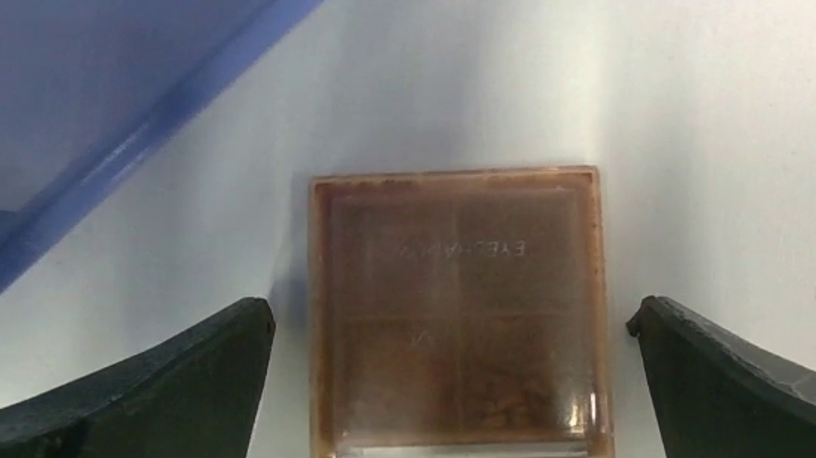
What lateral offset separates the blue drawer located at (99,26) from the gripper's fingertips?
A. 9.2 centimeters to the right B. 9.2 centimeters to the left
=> B
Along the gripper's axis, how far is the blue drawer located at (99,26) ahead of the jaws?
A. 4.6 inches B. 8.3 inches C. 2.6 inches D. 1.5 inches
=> C
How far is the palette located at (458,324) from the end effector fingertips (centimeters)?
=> 0.5 centimeters
